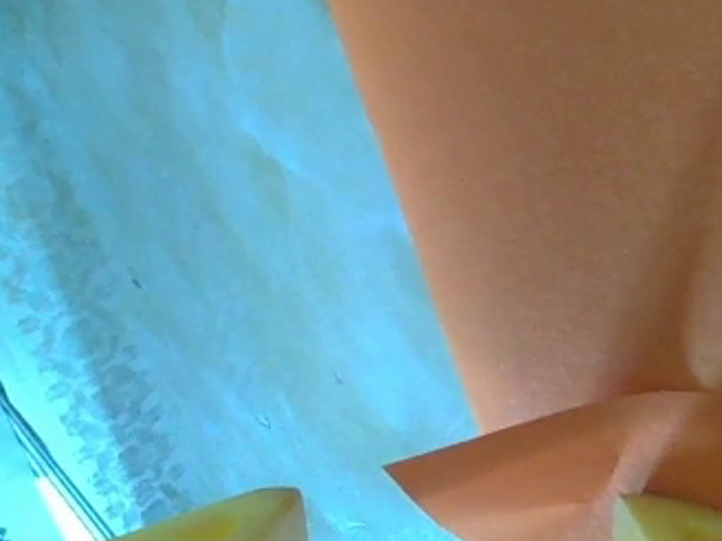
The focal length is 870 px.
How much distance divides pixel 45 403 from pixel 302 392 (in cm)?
34.6

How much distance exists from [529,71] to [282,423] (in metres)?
0.119

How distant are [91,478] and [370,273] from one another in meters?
0.382

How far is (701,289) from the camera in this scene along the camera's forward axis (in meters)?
0.074

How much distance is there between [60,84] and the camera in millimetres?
207

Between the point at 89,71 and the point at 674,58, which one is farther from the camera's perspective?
the point at 89,71

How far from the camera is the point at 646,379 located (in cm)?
8.5

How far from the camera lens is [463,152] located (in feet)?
0.305

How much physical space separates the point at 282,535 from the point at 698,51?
0.192 feet

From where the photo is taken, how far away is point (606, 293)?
84mm

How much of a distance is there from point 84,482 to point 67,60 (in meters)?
0.348

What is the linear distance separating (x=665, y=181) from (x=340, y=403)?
0.302ft

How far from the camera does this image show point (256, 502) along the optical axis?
8.9cm

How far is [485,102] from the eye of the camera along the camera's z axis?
0.086 meters

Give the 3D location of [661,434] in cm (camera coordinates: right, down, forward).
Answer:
(3.0, 1.7, 8.6)

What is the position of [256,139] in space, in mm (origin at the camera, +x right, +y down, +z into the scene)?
(-16, -20, 134)

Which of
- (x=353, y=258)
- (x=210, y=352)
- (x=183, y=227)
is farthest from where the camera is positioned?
(x=210, y=352)

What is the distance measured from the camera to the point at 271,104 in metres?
0.125

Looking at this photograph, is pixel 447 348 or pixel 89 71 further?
pixel 89 71

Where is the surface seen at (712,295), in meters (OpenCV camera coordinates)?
(0.031, 0.002, 0.073)

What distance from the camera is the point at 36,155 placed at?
25.8 centimetres

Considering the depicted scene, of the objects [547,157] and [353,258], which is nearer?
[547,157]

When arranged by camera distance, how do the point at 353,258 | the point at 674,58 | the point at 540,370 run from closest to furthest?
the point at 674,58 < the point at 540,370 < the point at 353,258
